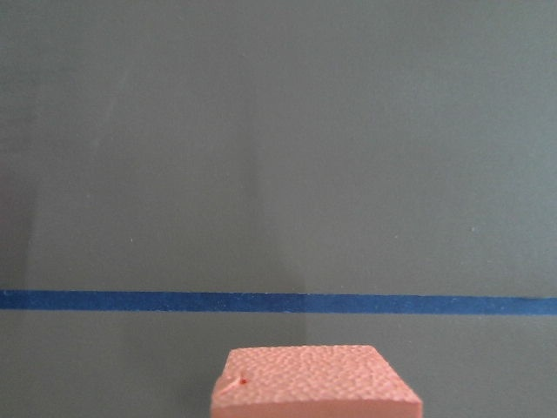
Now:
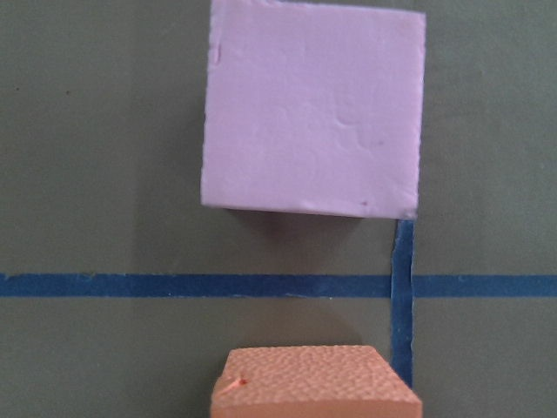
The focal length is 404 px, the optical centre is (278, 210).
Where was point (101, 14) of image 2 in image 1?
out of view
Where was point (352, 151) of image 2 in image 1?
out of view
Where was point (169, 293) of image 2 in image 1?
out of view
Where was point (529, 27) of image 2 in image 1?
[85, 78]
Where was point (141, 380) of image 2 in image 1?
out of view
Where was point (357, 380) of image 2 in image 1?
moved
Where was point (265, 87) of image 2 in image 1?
out of view
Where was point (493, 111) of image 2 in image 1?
[47, 147]
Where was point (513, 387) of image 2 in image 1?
[47, 392]
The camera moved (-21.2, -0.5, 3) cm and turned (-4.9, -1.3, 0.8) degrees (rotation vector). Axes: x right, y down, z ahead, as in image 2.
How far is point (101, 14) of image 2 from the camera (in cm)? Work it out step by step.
In image 1: out of view, so can't triangulate
Depth ~ 17.1 cm
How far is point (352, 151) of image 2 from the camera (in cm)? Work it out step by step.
In image 1: out of view, so can't triangulate
Depth ~ 11.7 cm
